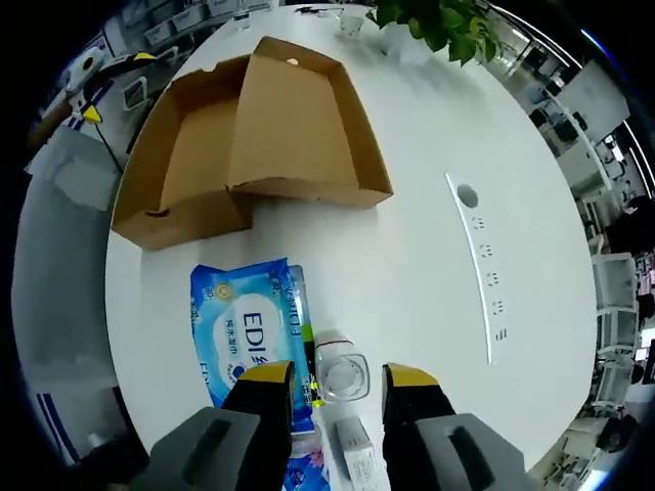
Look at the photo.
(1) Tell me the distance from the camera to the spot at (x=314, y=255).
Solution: Estimated at 23.5cm.
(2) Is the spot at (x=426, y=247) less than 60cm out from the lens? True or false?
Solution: True
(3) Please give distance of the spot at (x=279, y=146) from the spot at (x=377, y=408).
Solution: 30.3cm
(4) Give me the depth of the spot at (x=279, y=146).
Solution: The spot at (x=279, y=146) sits about 19.1cm away.
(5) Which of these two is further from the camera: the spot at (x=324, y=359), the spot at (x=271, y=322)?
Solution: The farther one is the spot at (x=271, y=322).
